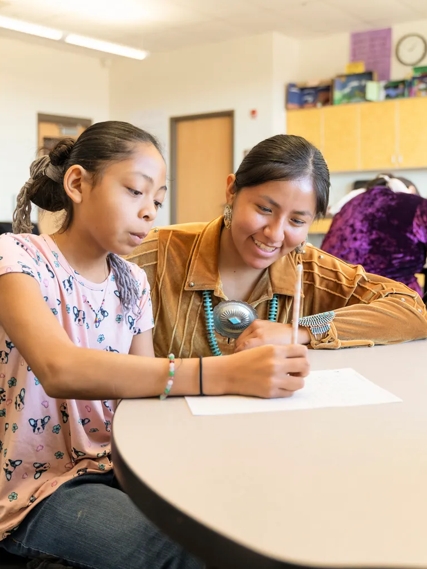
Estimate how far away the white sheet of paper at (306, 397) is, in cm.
94.0
